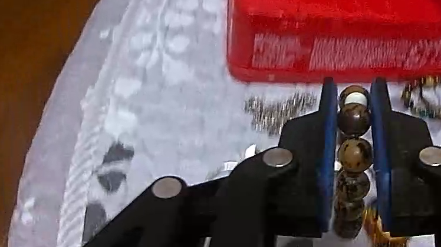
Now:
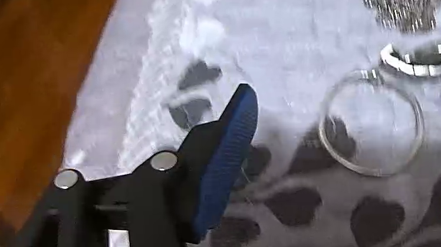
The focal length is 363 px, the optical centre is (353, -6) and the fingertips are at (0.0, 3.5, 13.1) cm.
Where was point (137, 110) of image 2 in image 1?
[74, 173]
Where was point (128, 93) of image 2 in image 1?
[68, 159]
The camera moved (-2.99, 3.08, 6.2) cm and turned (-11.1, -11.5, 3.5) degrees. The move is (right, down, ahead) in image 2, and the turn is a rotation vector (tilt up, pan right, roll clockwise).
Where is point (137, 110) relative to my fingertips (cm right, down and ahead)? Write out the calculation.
Match in image 1: (74, 173)
Lens distortion: too large to triangulate
Depth by eye: about 13.9 cm
Right of the camera: about -9.9 cm
Down from the camera: about 5.4 cm
Offset = (right, down, depth) - fingertips = (-9.9, 5.4, 13.9) - (0.0, 3.5, 13.1) = (-9.9, 1.9, 0.8) cm
If I closed now, would that point be between the fingertips? no
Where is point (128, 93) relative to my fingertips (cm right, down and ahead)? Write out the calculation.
Match in image 1: (68, 159)
Lens distortion: too large to triangulate
Depth by eye: about 14.5 cm
Right of the camera: about -10.8 cm
Down from the camera: about 4.7 cm
Offset = (right, down, depth) - fingertips = (-10.8, 4.7, 14.5) - (0.0, 3.5, 13.1) = (-10.8, 1.2, 1.4) cm
If I closed now, would that point be between the fingertips? no
